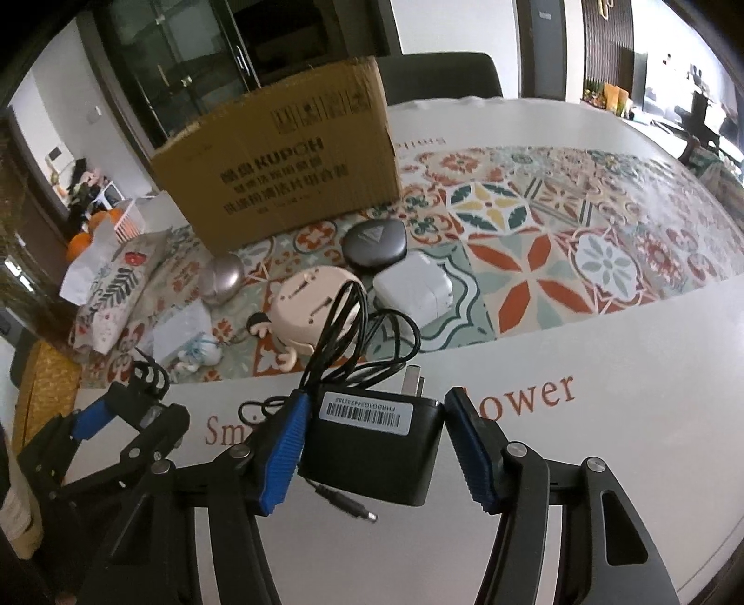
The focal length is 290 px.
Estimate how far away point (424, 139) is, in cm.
37.1
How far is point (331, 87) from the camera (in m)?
0.170
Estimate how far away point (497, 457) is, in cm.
7.0
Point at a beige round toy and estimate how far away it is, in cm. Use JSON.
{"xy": [295, 318], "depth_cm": 18.3}
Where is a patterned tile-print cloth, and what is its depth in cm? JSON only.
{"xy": [543, 238], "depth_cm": 22.5}
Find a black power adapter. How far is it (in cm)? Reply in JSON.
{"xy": [373, 444], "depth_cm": 9.6}
